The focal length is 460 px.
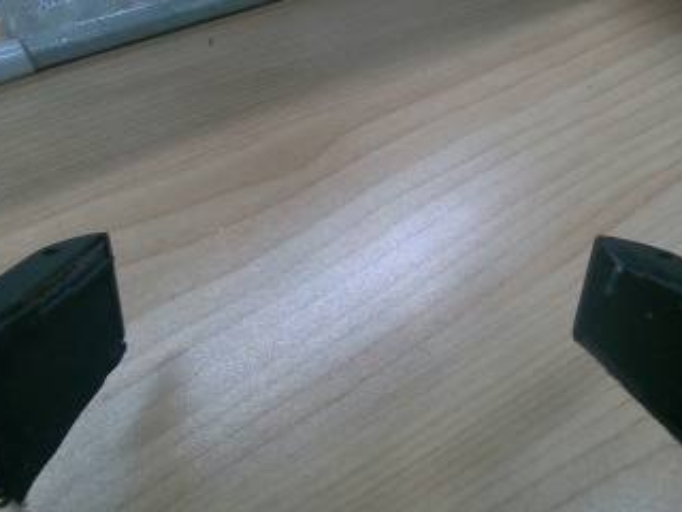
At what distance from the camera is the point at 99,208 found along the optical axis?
0.135 meters

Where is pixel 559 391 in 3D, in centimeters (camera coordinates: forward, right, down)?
(12.7, 5.9, 3.7)

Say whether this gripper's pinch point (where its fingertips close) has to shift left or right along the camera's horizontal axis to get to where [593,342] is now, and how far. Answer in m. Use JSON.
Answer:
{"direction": "right", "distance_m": 0.049}

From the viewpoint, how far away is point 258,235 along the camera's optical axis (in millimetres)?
137

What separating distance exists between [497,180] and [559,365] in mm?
63

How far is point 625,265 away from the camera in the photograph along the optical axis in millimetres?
81

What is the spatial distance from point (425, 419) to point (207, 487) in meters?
0.055

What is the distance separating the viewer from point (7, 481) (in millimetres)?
59

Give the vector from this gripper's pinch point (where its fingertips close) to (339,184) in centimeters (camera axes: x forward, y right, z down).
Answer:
(4.2, 0.0, -1.9)

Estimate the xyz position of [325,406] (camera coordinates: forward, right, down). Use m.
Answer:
(0.117, -0.004, 0.038)

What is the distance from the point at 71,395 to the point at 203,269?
0.061 m

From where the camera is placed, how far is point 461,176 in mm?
158

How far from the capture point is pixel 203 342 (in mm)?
121

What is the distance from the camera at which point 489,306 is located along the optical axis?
13.6 centimetres

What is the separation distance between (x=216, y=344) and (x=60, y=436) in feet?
0.171

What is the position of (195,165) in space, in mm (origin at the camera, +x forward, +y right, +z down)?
(146, -47, -29)

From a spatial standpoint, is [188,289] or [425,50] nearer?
[188,289]

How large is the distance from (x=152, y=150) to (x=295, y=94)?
0.177 feet

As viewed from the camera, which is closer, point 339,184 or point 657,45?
point 339,184

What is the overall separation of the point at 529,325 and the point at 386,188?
0.060 meters

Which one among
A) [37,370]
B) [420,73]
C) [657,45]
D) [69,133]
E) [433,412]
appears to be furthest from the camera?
[657,45]

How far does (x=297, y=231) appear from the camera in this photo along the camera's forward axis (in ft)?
0.459

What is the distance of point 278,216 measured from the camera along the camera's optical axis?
14.1 cm

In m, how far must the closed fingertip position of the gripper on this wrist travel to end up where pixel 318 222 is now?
0.035

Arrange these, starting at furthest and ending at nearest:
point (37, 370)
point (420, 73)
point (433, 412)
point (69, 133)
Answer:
point (420, 73)
point (69, 133)
point (433, 412)
point (37, 370)

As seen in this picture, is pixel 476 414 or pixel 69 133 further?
pixel 69 133

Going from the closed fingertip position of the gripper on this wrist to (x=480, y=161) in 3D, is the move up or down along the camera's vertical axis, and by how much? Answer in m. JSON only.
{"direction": "up", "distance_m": 0.028}
